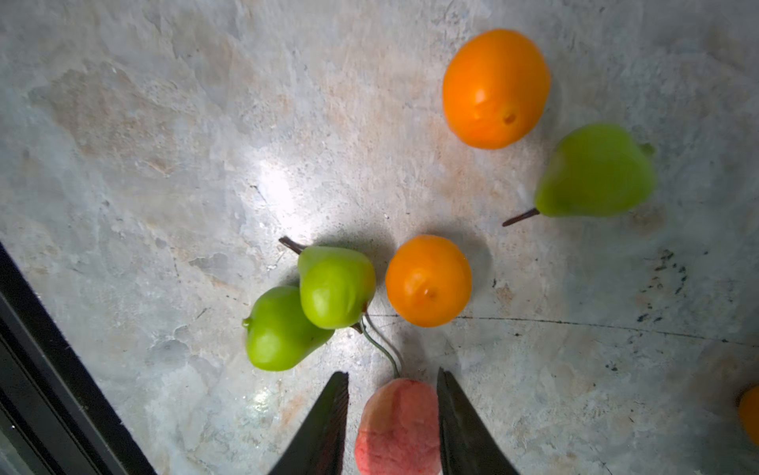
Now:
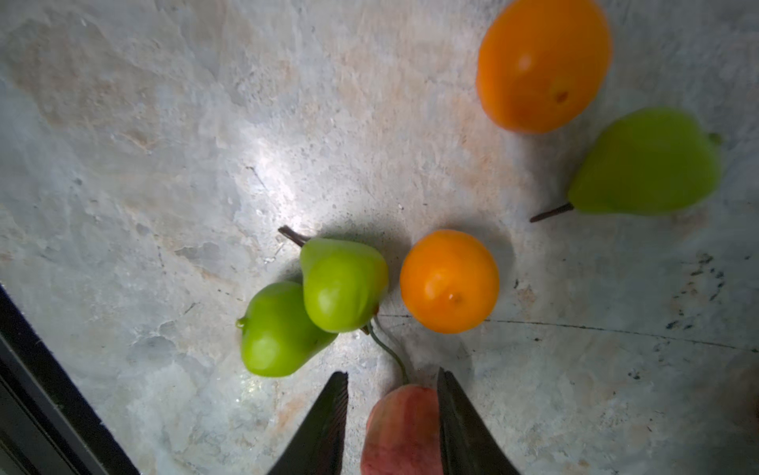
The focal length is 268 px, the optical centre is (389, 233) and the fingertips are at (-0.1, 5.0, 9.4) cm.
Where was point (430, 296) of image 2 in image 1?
[409, 293]
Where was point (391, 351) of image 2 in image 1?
[382, 348]
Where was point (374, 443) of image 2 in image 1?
[366, 429]
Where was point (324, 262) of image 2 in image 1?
[317, 265]
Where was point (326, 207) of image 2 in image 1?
[320, 218]
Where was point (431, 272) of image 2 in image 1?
[410, 272]
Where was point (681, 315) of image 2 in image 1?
[650, 308]
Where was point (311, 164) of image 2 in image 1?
[306, 182]
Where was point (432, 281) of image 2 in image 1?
[410, 279]
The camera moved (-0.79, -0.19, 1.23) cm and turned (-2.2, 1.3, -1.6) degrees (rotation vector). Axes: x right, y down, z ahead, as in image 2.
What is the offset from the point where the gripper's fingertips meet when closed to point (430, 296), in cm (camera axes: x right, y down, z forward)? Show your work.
Same point in image 1: (409, 293)
Lens distortion: small
With the camera's turn undone = (409, 293) rotated by (2.2, -1.3, 1.6) degrees = (401, 283)
Shift in x = 401 - 430 = -29 px
Pixels from centre = 401 - 389 = 12 px
Depth = (focal length · move right - pixels from centre · move ahead) / shift = (268 · (-0.79) - 12 · 1.23) / (-29) = (-211.72 - 14.76) / (-29) = -226.48 / (-29) = 7.8 cm
Right of the camera = (x - centre x) · depth / focal length = (430 - 389) · 7.8 / 268 = 1.2 cm
Down from the camera = (y - centre y) · depth / focal length = (296 - 233) · 7.8 / 268 = 1.8 cm
From the fingertips = (right, down, depth) - fingertips = (1.2, 1.8, 7.8) - (-0.1, 5.0, 9.4) = (1.3, -3.2, -1.6) cm
Between the fingers? no
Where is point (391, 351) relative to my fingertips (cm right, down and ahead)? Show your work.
Same point in image 1: (382, 348)
Lens distortion: small
With the camera's turn undone = (382, 348) rotated by (2.2, -1.3, 1.6) degrees = (373, 336)
Shift in x = 373 - 391 = -18 px
Pixels from centre = 373 - 389 = -16 px
Depth = (focal length · move right - pixels from centre · move ahead) / shift = (268 · (-0.79) - (-16) · 1.23) / (-18) = (-211.72 - (-19.68)) / (-18) = -192.04 / (-18) = 10.7 cm
Right of the camera ≈ 0.0 cm
Down from the camera ≈ 4.4 cm
From the fingertips = (right, down, depth) - fingertips = (0.0, 4.4, 10.7) - (-0.1, 5.0, 9.4) = (0.1, -0.6, 1.3) cm
Between the fingers? maybe
